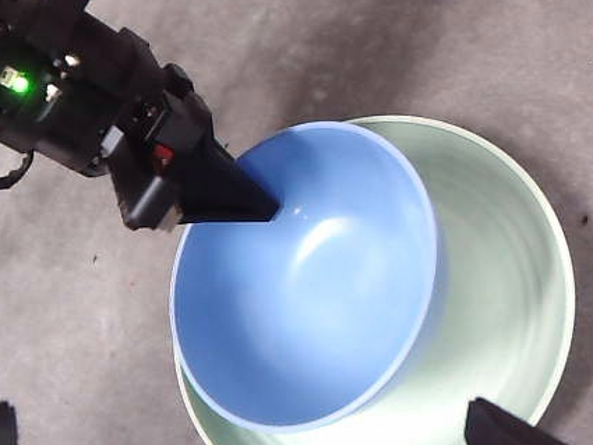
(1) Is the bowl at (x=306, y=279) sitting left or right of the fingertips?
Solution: Right.
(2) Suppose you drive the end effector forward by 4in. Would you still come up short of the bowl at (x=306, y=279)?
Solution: Yes.
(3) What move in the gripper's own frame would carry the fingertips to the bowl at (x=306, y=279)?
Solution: Right 1.3in / down 2.1in / forward 8.0in.
